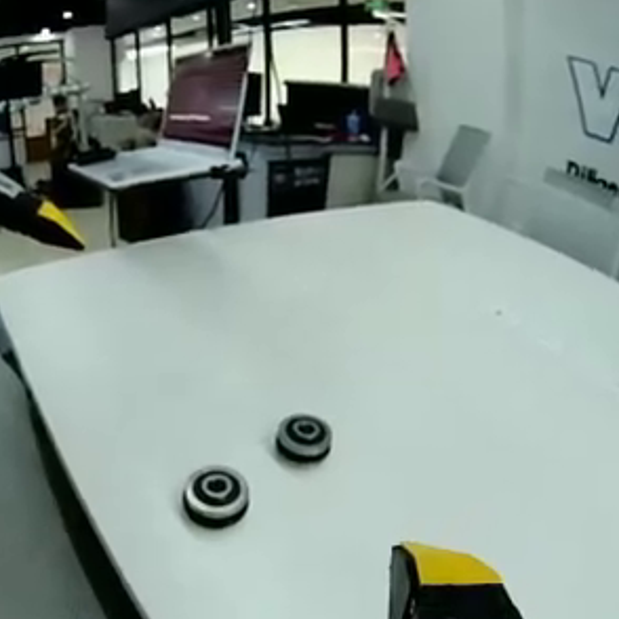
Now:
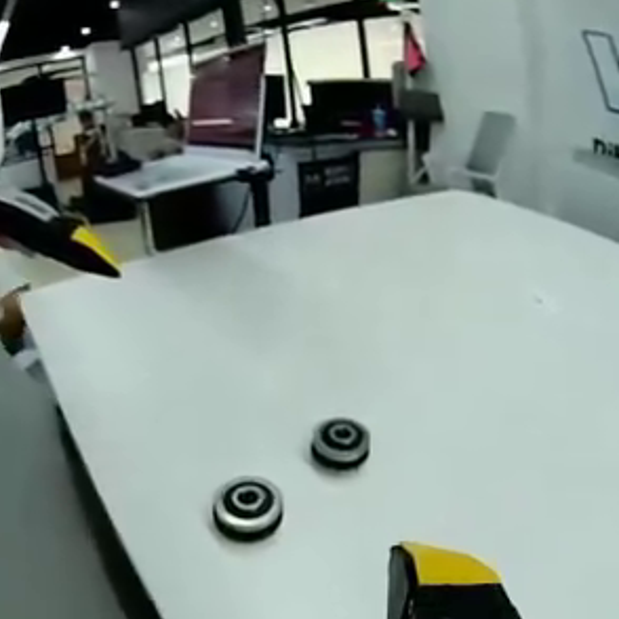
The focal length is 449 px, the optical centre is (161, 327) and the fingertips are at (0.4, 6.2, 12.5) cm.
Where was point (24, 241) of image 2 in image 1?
out of view
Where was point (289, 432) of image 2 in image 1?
[254, 425]
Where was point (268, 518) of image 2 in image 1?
[235, 507]
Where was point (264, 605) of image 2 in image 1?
[235, 591]
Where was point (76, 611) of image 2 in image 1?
[54, 592]
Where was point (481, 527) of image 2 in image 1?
[450, 525]
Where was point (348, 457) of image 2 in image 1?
[311, 452]
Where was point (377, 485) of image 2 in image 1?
[341, 480]
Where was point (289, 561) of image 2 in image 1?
[257, 548]
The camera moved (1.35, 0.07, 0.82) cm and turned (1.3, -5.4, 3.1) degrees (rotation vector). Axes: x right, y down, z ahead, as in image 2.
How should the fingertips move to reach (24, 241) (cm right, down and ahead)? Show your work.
Match in image 1: out of view, so can't triangulate
Depth ≈ 32.2 cm
Right of the camera ≈ -10.3 cm
Down from the camera ≈ -6.5 cm
From the fingertips = (right, down, depth) − fingertips = (-10.3, -6.5, 32.2) − (0.4, 6.2, 12.5) = (-10.7, -12.7, 19.7) cm
Between the fingers? no
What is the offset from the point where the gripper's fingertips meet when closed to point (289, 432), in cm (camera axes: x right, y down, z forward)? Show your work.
Match in image 1: (254, 425)
Lens distortion: too large to triangulate
Depth ≈ 32.1 cm
Right of the camera ≈ 9.6 cm
Down from the camera ≈ 7.9 cm
From the fingertips = (right, down, depth) − fingertips = (9.6, 7.9, 32.1) − (0.4, 6.2, 12.5) = (9.2, 1.7, 19.6) cm
Between the fingers? no
